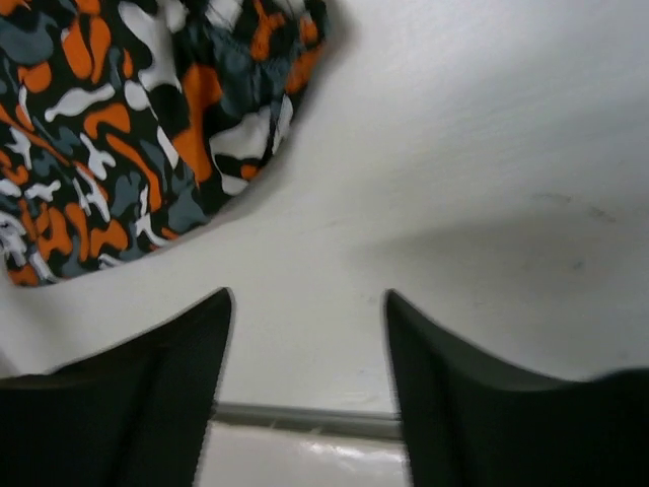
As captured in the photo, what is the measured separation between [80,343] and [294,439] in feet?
1.172

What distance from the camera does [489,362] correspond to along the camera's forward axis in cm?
8.1

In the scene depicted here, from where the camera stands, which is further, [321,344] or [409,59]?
[321,344]

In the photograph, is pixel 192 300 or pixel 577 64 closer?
pixel 577 64

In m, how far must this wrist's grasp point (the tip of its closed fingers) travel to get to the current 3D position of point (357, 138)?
0.089

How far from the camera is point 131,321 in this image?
43.3 cm

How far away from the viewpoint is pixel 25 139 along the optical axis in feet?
1.079

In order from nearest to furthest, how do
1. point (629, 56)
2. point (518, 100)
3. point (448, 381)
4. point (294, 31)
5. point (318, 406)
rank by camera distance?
point (448, 381) < point (629, 56) < point (518, 100) < point (294, 31) < point (318, 406)

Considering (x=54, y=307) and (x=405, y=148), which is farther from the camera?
(x=54, y=307)

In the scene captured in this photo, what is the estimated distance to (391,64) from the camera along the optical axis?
17.1cm

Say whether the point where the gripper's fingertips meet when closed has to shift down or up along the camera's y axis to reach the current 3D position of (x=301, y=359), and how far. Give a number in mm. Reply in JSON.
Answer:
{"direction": "down", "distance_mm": 71}

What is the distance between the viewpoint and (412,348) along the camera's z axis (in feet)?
0.304

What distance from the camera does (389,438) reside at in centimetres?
30.4

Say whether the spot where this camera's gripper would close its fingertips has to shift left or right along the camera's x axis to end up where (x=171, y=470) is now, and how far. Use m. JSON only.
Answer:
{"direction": "left", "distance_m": 0.027}

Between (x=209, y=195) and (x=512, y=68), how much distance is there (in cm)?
15.0

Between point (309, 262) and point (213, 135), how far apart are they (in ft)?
0.317

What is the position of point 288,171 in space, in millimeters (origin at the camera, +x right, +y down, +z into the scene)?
(-21, -44, 226)

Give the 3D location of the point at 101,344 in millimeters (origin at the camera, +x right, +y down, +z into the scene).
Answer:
(-289, 123, 510)

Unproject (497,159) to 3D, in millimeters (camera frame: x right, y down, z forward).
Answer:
(75, -39, 171)

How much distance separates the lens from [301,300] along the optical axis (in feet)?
0.915

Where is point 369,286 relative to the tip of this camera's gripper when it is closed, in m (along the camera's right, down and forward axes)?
(0.034, 0.006, 0.093)

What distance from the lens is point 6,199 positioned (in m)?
0.397

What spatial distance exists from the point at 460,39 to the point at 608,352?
0.531 feet

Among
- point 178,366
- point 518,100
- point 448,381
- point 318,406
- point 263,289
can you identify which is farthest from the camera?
point 318,406

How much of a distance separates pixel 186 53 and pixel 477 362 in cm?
20.1

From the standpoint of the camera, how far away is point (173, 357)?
0.087 metres
